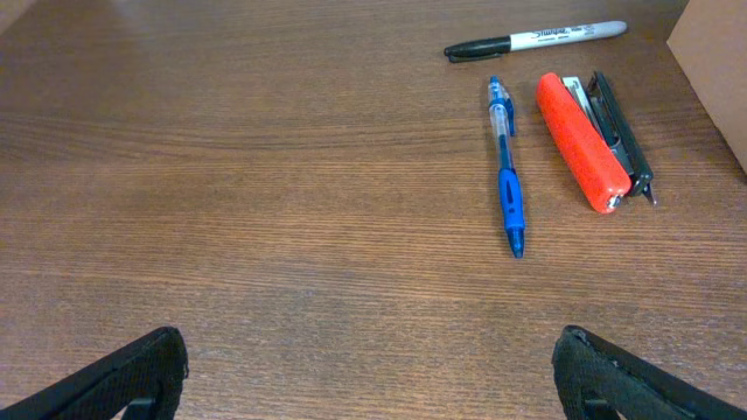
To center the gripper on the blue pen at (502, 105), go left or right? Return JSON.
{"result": "right"}
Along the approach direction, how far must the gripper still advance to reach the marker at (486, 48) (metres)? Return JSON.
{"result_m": 0.251}
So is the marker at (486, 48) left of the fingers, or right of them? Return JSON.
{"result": "right"}
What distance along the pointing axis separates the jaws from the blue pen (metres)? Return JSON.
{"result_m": 0.194}
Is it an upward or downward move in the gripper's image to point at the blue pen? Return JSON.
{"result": "up"}
